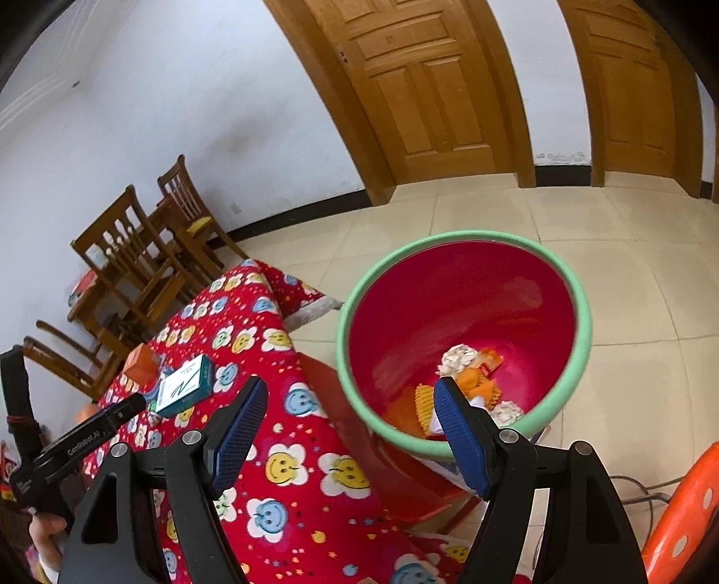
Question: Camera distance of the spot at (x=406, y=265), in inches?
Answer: I'd say 12.8 in.

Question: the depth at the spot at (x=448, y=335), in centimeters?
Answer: The spot at (x=448, y=335) sits about 41.9 cm away.

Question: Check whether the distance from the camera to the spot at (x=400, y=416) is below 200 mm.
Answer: no

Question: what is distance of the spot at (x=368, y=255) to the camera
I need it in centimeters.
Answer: Roughly 131.4 cm.

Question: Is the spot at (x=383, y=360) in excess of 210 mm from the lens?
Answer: yes

